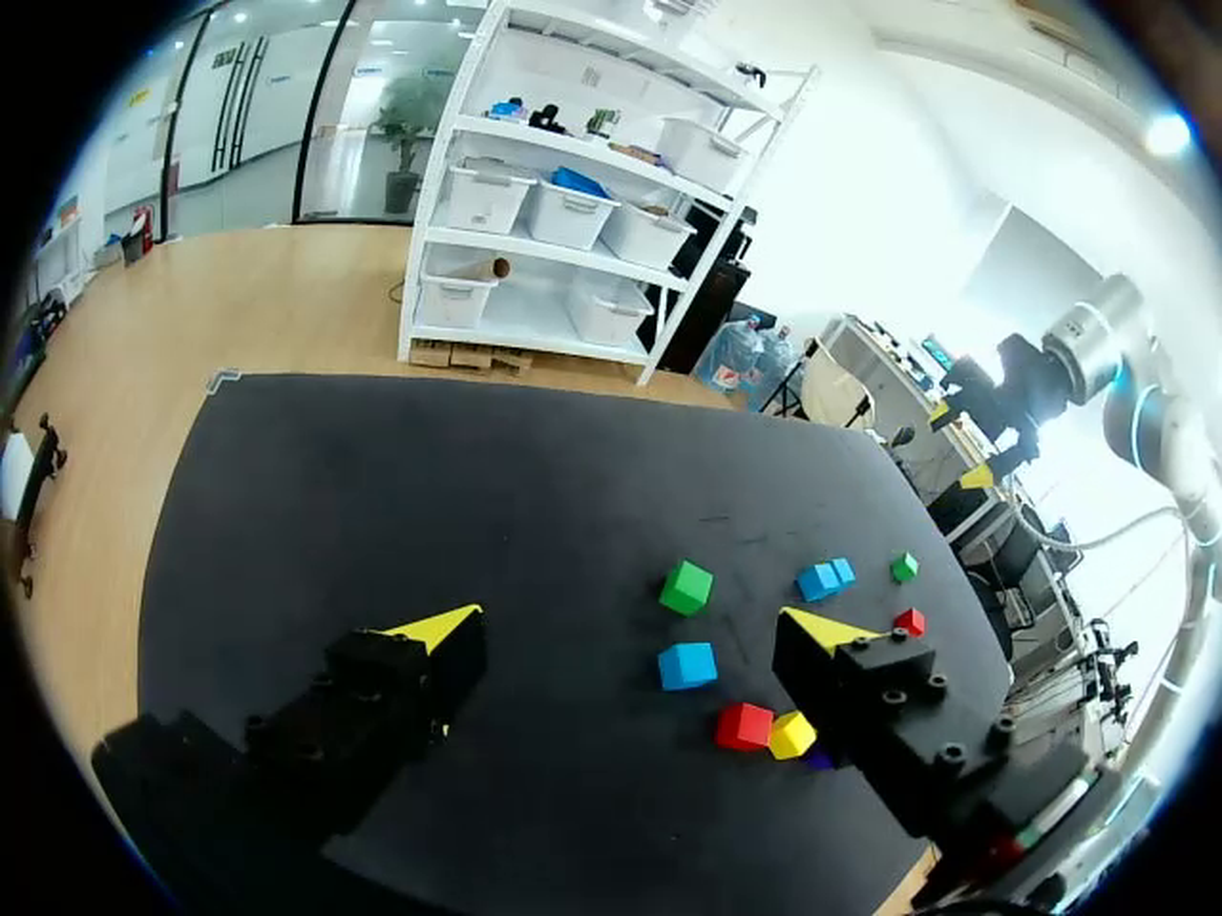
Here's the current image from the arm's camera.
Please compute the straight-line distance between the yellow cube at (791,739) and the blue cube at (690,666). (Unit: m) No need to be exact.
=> 0.11
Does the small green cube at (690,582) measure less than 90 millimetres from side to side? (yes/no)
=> Yes
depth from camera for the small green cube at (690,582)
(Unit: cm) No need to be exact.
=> 31
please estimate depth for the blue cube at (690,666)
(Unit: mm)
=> 257
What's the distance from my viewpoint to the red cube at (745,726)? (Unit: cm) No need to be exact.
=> 24
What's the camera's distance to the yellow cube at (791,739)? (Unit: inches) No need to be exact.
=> 9
